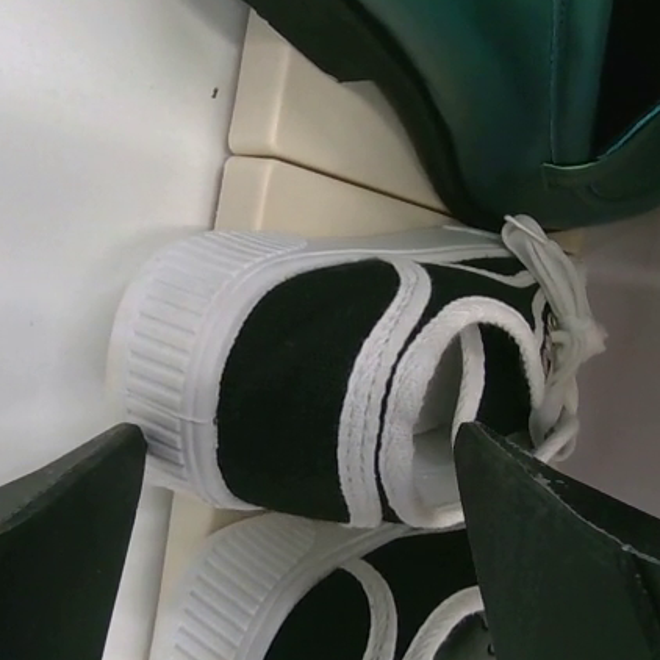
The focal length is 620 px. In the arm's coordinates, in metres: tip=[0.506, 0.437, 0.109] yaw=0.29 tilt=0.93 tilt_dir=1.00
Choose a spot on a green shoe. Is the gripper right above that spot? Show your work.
Green shoe: at (534, 86)
Spot straight below the gripper: (297, 437)
Gap right in the image ≈ 0.078 m
Gap up in the image ≈ 0.083 m
Image right, in the arm's axes = (cos(yaw), sin(yaw)) = (cos(0.29), sin(0.29)) = (0.958, 0.286)
Image up, in the arm's axes = (-sin(yaw), cos(yaw)) = (-0.286, 0.958)
Move = gap right × image right + gap up × image up = 0.078 × (0.958, 0.286) + 0.083 × (-0.286, 0.958) = (0.051, 0.102) m
Goal = tip + move = (0.506, 0.437) + (0.051, 0.102) = (0.557, 0.539) m
Distance to move = √(0.051² + 0.102²) = 0.114 m
Lined up (within 0.02 m)? 0.114 ≥ 0.02, so no
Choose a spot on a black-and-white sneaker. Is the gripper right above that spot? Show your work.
Black-and-white sneaker: at (297, 376)
Spot straight below the gripper: (297, 437)
Gap right in the image ≈ -0.004 m
Gap up in the image ≈ 0.018 m
Image right, in the arm's axes = (cos(yaw), sin(yaw)) = (cos(0.29), sin(0.29)) = (0.958, 0.286)
Image up, in the arm's axes = (-sin(yaw), cos(yaw)) = (-0.286, 0.958)
Move = gap right × image right + gap up × image up = -0.004 × (0.958, 0.286) + 0.018 × (-0.286, 0.958) = (-0.009, 0.016) m
Goal = tip + move = (0.506, 0.437) + (-0.009, 0.016) = (0.497, 0.453) m
Distance to move = √((-0.009)² + 0.016²) = 0.018 m
Lined up (within 0.02 m)? 0.018 < 0.02, so yes
